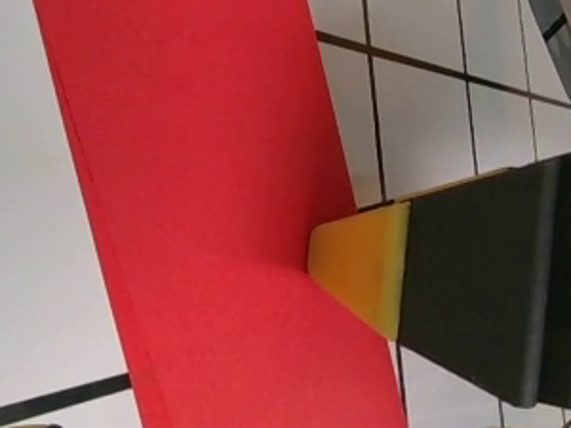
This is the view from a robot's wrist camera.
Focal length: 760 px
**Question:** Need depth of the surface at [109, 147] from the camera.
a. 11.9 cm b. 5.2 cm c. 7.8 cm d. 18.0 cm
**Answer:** d

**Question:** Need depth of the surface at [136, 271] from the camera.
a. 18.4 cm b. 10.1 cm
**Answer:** a

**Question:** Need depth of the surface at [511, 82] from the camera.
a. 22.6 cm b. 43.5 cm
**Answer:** b

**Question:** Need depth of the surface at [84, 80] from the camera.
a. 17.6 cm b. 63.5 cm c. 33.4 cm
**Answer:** a

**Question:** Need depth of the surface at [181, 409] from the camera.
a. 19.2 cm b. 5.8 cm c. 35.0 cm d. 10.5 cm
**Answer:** a

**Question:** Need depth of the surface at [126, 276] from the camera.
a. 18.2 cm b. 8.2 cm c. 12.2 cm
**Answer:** a

